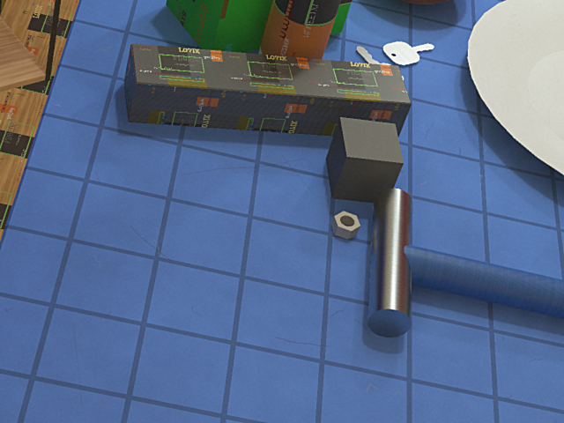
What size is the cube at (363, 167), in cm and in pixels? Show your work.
Physical span ≈ 5.6 cm
Edges: (359, 201), (369, 121)
Apparent span = √((369 − 359)² + (201 − 121)²) = 81 px
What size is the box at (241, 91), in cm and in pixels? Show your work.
Physical span ≈ 20.5 cm
Edges: (123, 82), (411, 104)
Apparent span = √((411 − 123)² + (104 − 82)²) = 289 px
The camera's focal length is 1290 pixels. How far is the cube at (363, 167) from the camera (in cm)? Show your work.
Depth = focal length × physical span ÷ apparent span = 1290 × 5.6 ÷ 81 = 89.2 cm
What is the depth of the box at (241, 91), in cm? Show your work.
Depth = focal length × physical span ÷ apparent span = 1290 × 20.5 ÷ 289 = 91.5 cm
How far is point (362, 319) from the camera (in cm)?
81.8
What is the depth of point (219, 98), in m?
0.894
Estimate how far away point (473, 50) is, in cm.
101.9
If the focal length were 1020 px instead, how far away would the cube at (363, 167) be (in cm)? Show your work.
Depth = focal length × physical span ÷ apparent span = 1020 × 5.6 ÷ 81 = 70.5 cm
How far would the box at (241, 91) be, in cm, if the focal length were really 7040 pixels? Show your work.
Depth = focal length × physical span ÷ apparent span = 7040 × 20.5 ÷ 289 = 499.4 cm
